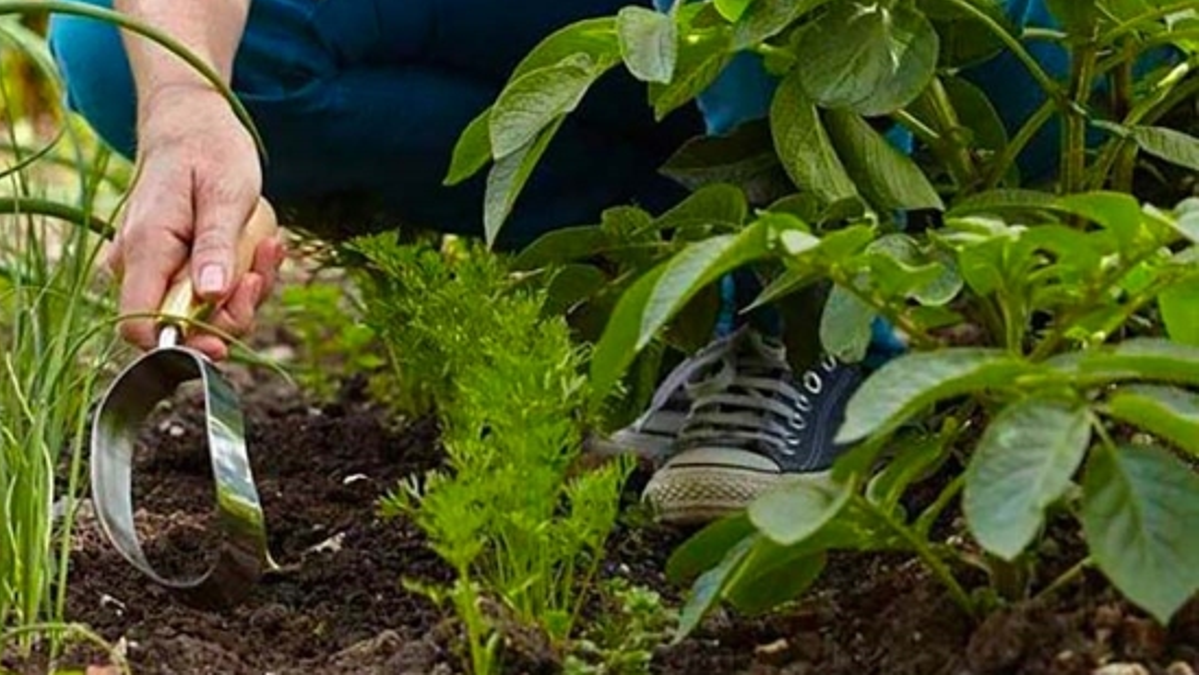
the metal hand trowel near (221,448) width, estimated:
8 cm.
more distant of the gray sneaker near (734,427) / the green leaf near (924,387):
The gray sneaker.
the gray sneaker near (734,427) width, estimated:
9 cm.
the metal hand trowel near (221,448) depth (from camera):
213 cm.
